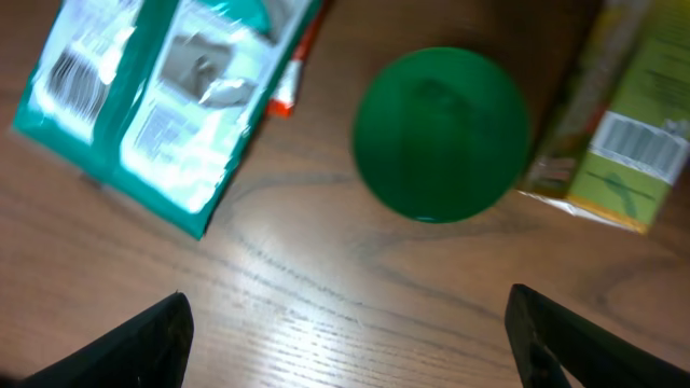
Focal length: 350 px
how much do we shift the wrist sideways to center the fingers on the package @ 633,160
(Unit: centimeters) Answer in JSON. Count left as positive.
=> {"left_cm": -12.7}
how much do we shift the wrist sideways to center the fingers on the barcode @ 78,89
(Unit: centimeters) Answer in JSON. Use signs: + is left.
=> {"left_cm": 15.4}
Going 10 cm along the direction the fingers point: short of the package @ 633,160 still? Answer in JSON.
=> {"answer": false}
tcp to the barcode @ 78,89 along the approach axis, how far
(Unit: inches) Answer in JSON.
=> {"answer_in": 5.3}
